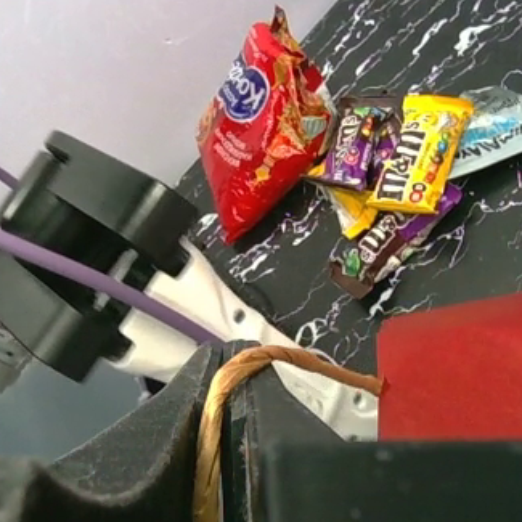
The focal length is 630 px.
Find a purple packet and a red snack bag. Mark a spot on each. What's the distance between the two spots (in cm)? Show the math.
Purple packet: at (395, 235), depth ≈ 55.5 cm
Red snack bag: at (264, 126), depth ≈ 67.6 cm
Offset across the image ≈ 17.0 cm
Depth offset = 67.6 − 55.5 = 12.1 cm
Total distance = √(offset across the image² + depth offset²) = √(17.0² + 12.1²) = 20.9 cm
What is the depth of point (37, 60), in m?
0.754
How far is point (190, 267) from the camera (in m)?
0.281
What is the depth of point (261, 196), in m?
0.685
